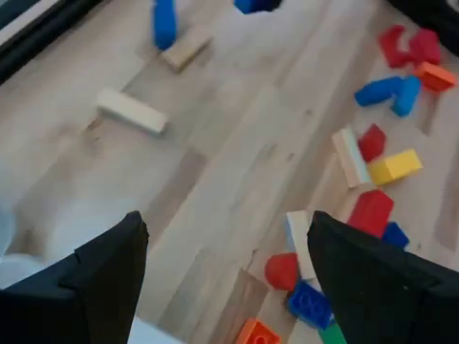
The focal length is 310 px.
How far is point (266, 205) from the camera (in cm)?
36.4
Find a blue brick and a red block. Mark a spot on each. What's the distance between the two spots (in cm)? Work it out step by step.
Blue brick: pixel (308, 304), depth ~ 32.0 cm
Red block: pixel (370, 215), depth ~ 36.6 cm
Gap in the image plane ~ 12.5 cm
Depth gap = 36.6 - 32.0 = 4.6 cm
Distance = sqrt(gap in the image plane**2 + depth gap**2) = sqrt(12.5**2 + 4.6**2) = 13.3 cm
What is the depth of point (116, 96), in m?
0.335
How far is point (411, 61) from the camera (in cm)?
49.3
